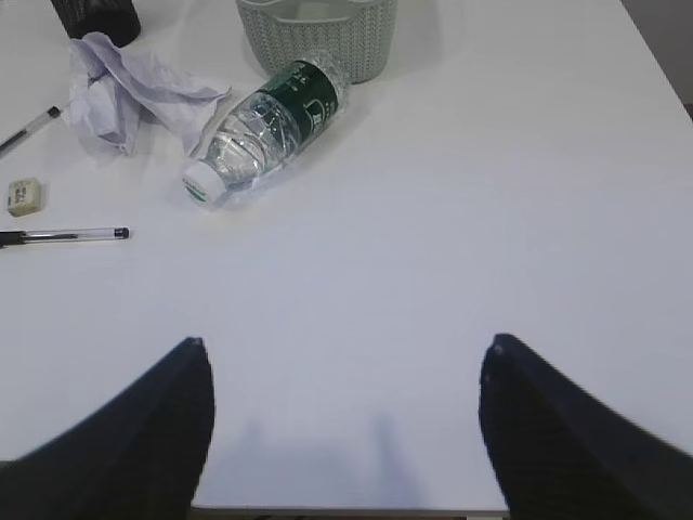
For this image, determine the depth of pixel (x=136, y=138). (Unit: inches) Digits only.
19.9
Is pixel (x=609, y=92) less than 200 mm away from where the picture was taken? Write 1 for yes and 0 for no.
0
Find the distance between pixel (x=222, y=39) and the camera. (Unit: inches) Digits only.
23.6
